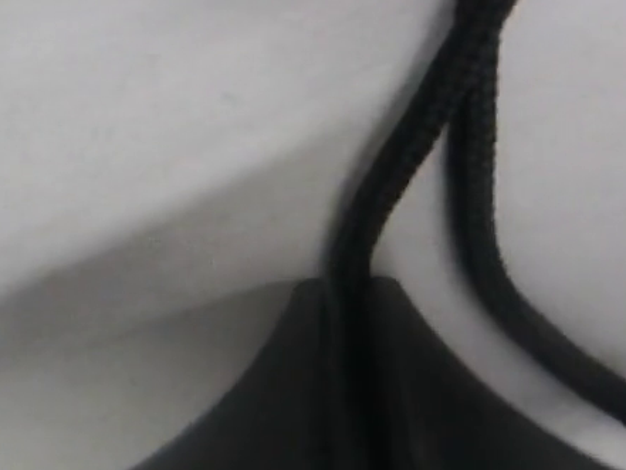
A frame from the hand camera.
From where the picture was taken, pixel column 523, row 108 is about eleven centimetres away.
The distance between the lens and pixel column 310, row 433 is seven centimetres.
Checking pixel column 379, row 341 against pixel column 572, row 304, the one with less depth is pixel column 379, row 341.
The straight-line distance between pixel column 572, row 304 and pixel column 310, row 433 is seven centimetres.
